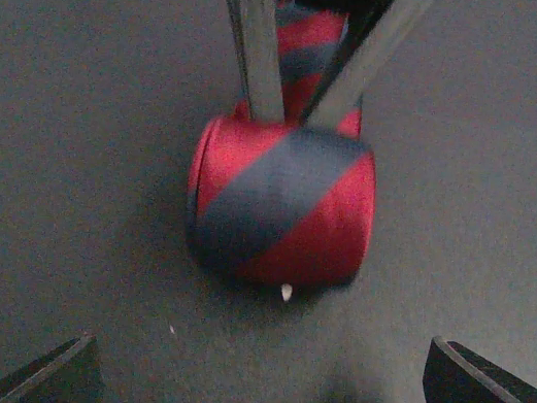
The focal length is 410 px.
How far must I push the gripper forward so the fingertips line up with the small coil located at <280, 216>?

2.4 centimeters

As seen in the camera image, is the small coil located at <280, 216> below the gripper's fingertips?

no

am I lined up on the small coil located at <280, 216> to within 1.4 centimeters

no

